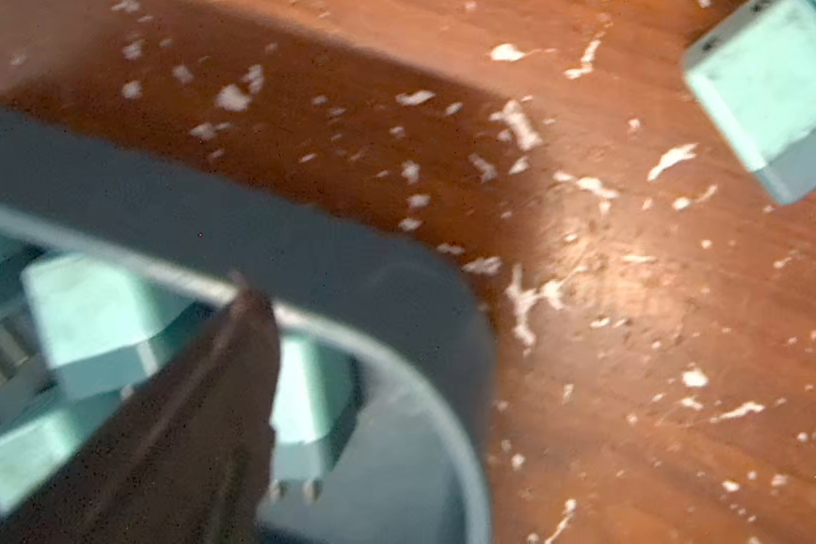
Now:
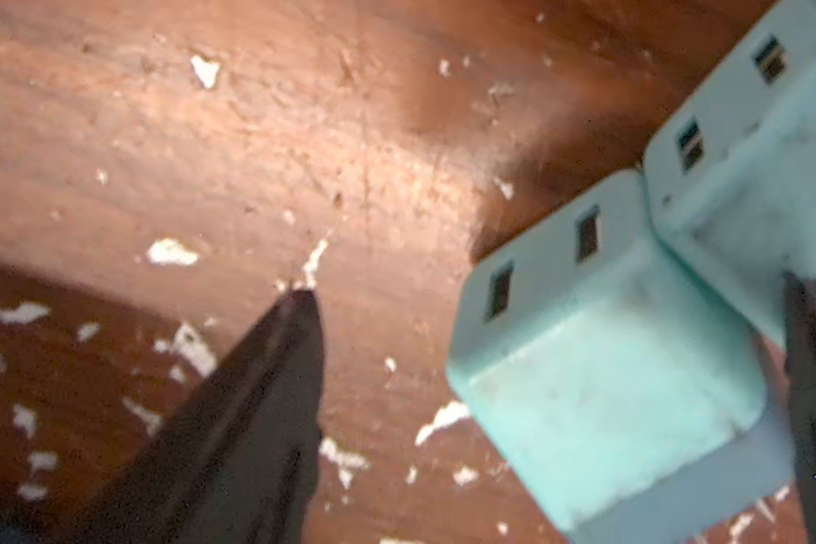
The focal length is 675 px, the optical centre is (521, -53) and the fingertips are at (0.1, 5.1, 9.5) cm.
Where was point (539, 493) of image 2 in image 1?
[743, 146]
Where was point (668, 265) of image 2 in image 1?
[810, 5]
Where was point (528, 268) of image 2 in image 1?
[724, 31]
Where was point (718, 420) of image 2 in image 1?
out of view
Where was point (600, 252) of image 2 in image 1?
[769, 4]
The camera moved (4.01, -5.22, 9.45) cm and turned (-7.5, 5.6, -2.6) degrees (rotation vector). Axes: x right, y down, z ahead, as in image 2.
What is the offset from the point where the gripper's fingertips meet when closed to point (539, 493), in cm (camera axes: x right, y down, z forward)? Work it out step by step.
In image 1: (743, 146)
Lens distortion: small
Without the rotation = (743, 146) rotated by (7.5, -5.6, 2.6) degrees = (660, 57)
Parallax in y = 57 - 493 = -436 px
Pixels from centre = 57 - (-53) = 110 px
Depth = (focal length · move down - pixels from centre · move ahead) / parallax = (675 · (-5.22) - 110 · 9.45) / (-436) = (-3523.5 - 1039.5) / (-436) = -4563 / (-436) = 10.5 cm
Right of the camera ≈ 0.3 cm
Down from the camera ≈ 7.9 cm
From the fingertips = (right, down, depth) - fingertips = (0.3, 7.9, 10.5) - (0.1, 5.1, 9.5) = (0.2, 2.8, 1.0) cm
Between the fingers? no
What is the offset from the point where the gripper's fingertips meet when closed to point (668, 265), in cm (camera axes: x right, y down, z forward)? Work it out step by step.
In image 1: (810, 5)
Lens distortion: small
Without the rotation = (810, 5) rotated by (7.5, -5.6, 2.6) degrees = (733, -73)
Parallax in y = -73 - 265 = -338 px
Pixels from centre = -73 - (-53) = -20 px
Depth = (focal length · move down - pixels from centre · move ahead) / parallax = (675 · (-5.22) - (-20) · 9.45) / (-338) = (-3523.5 - (-189)) / (-338) = -3334.5 / (-338) = 9.9 cm
Right of the camera ≈ 2.1 cm
Down from the camera ≈ 4.3 cm
From the fingertips = (right, down, depth) - fingertips = (2.1, 4.3, 9.9) - (0.1, 5.1, 9.5) = (2.0, -0.8, 0.4) cm
Between the fingers? maybe
